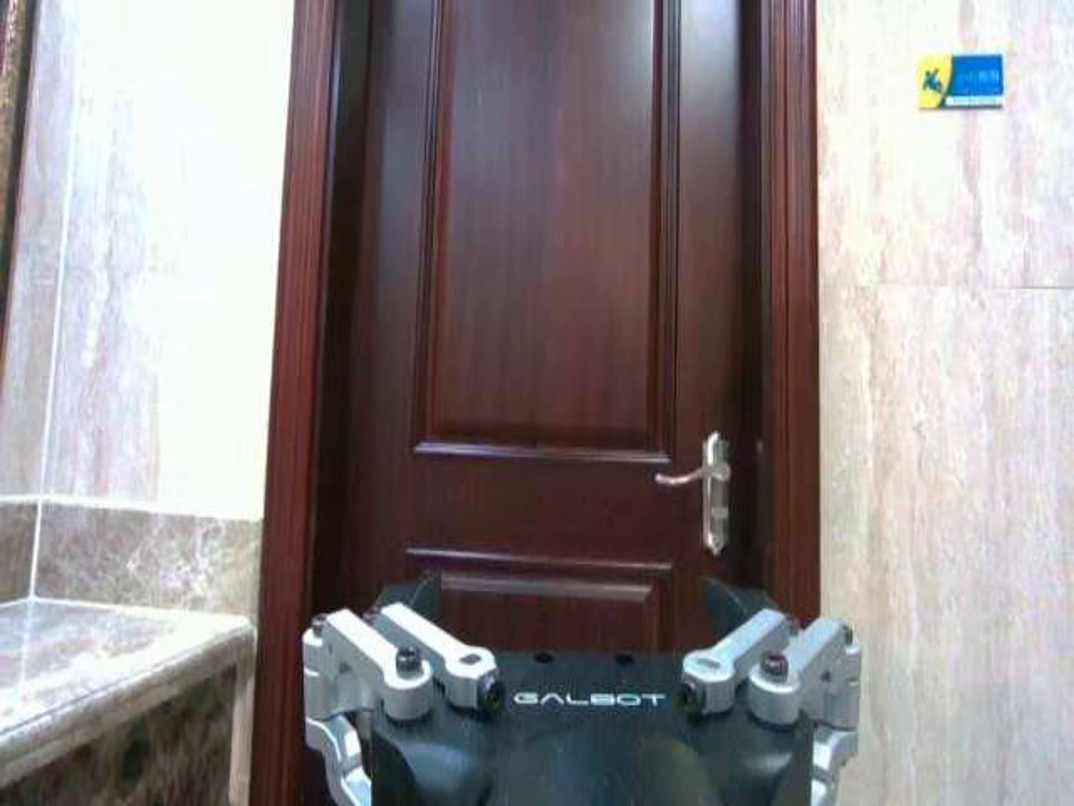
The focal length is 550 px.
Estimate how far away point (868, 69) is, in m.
0.847
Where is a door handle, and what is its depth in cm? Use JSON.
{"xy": [714, 474], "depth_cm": 87.7}
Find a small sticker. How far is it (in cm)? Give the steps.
Pixel: (952, 83)
Endpoints: (918, 81), (1002, 81)
Apparent span = 1002 − 918 = 84 px
Physical span ≈ 12.1 cm
Distance = focal length × physical span / apparent span = 550 × 12.1 / 84 = 79.2 cm
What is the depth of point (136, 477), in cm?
86.1
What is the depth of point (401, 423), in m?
0.942
